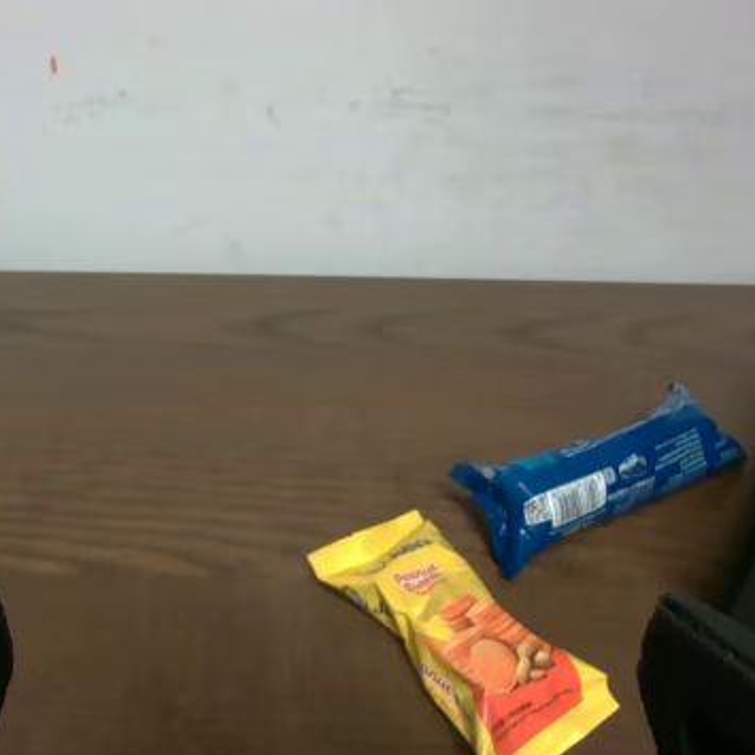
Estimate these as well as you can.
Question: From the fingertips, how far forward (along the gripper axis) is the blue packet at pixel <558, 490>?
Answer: roughly 7.5 in

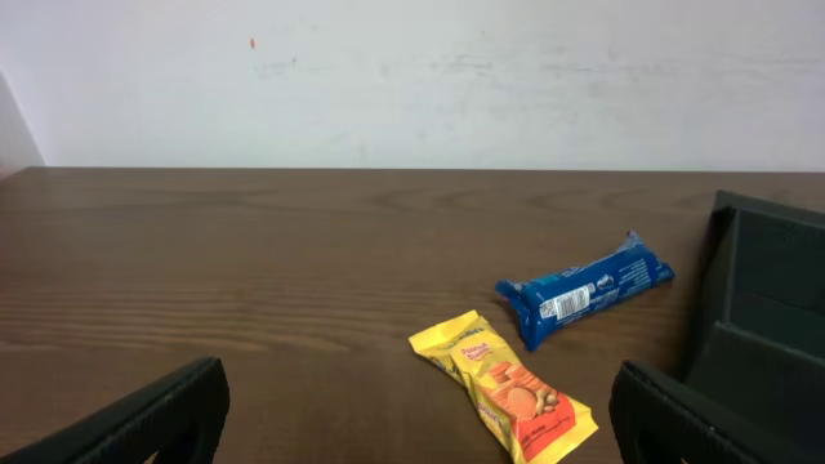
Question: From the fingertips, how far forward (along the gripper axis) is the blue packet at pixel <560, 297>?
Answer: roughly 7.5 in

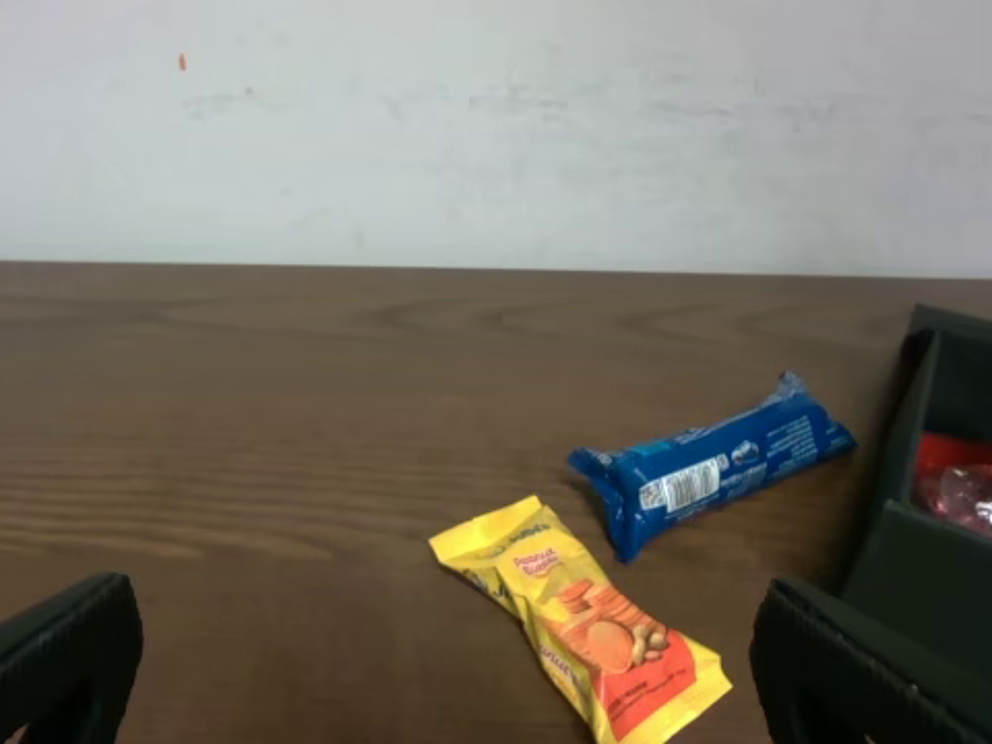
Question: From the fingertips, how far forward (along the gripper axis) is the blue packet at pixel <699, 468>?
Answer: roughly 7.8 in

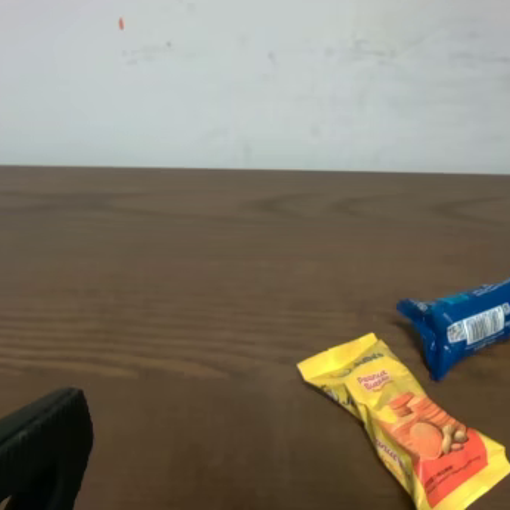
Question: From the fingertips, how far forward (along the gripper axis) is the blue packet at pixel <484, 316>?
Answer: roughly 7.8 in

